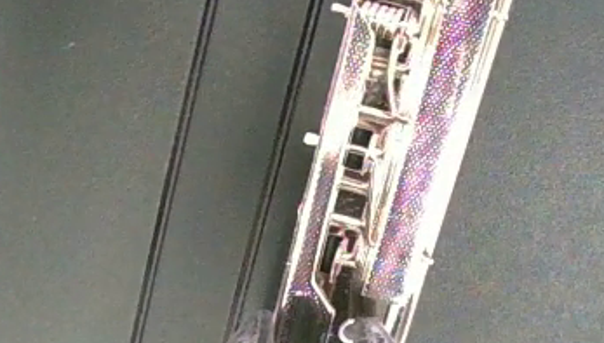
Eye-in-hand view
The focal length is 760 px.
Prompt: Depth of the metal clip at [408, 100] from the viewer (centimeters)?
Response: 14.7

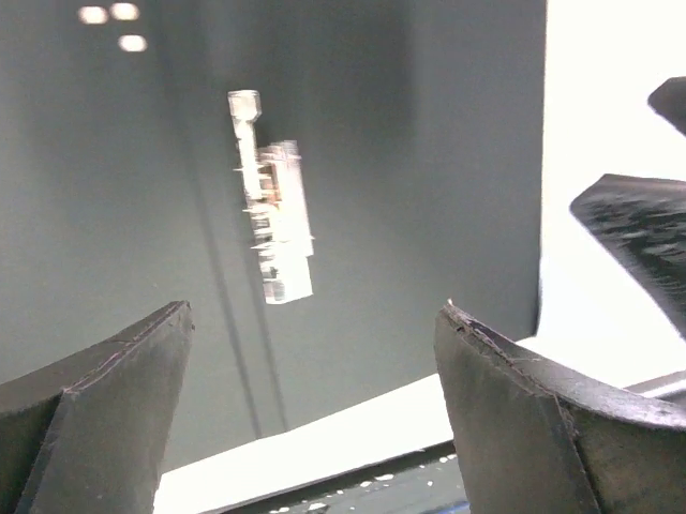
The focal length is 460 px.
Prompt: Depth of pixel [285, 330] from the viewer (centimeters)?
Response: 31.6

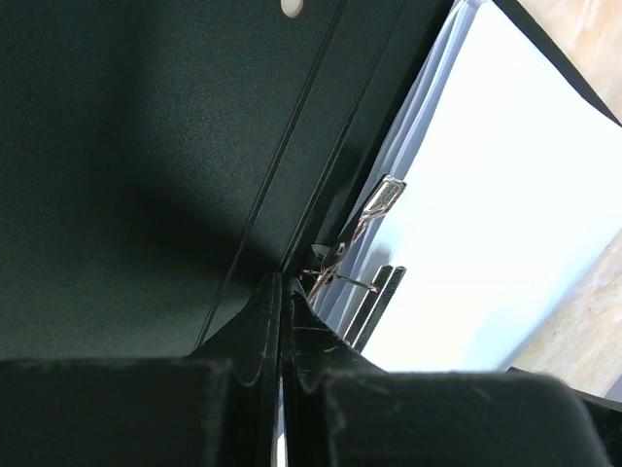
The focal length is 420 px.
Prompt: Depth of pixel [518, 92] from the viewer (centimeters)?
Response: 17.3

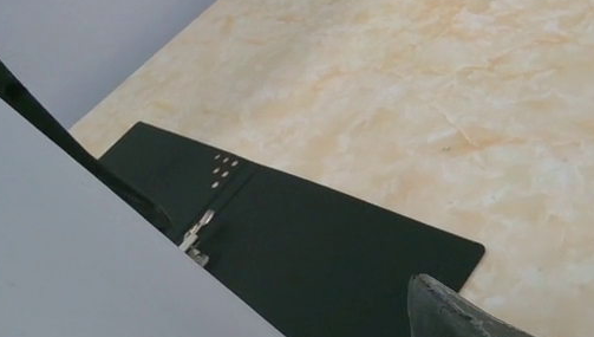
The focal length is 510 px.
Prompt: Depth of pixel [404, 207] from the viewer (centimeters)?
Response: 38.5

